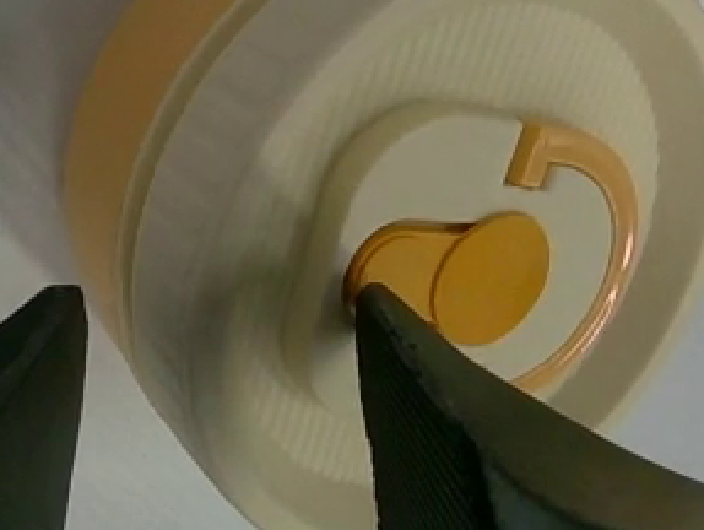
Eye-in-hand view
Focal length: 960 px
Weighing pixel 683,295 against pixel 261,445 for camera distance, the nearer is pixel 261,445.
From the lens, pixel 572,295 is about 18.0 cm away.
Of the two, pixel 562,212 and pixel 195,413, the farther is pixel 562,212.
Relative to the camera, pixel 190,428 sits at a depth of 14.7 cm.
